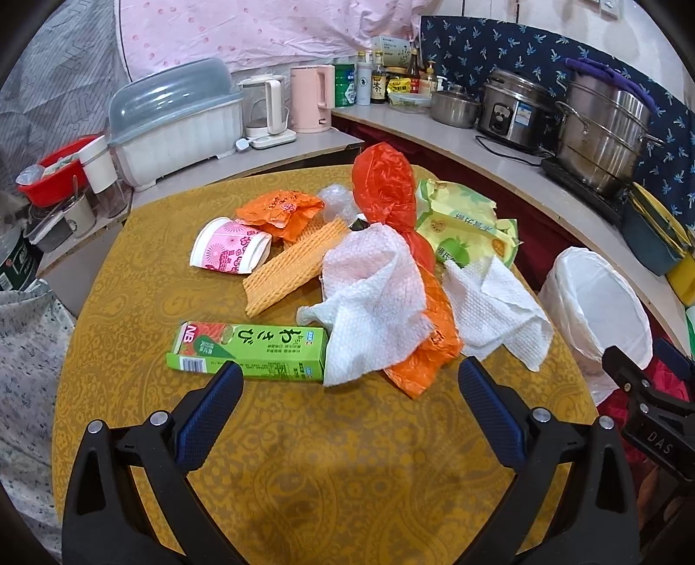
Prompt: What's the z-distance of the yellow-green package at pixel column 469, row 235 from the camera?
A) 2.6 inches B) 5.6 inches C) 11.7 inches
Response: C) 11.7 inches

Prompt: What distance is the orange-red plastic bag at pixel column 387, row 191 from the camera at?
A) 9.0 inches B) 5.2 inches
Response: A) 9.0 inches

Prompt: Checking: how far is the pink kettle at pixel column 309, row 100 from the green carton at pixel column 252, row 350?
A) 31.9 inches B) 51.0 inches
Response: A) 31.9 inches

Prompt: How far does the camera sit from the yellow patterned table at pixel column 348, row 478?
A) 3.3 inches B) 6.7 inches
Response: B) 6.7 inches

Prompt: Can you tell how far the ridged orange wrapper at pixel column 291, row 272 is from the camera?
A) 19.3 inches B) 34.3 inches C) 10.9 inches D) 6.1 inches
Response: C) 10.9 inches

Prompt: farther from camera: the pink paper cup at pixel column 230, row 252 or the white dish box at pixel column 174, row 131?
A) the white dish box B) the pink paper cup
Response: A) the white dish box

